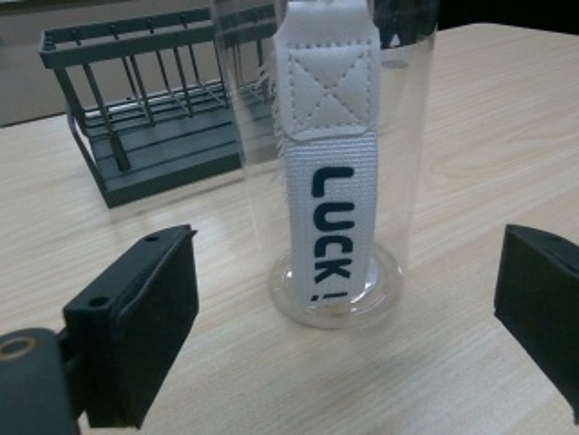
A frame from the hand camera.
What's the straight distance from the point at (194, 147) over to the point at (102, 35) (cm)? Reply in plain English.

A string stretched from the point at (194, 147) to the point at (102, 35) would measure 10.9 centimeters.

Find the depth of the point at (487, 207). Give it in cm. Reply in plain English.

The camera is separated from the point at (487, 207) by 24.1 centimeters.

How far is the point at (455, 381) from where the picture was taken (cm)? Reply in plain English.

From where the picture was taken, the point at (455, 381) is about 15.1 centimeters away.

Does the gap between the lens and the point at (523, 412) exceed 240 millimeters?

No.

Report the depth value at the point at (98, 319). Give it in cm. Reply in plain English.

From where the picture was taken, the point at (98, 319) is about 6.5 centimeters away.

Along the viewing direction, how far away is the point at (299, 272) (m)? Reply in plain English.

The distance from the camera to the point at (299, 272) is 0.129 meters.

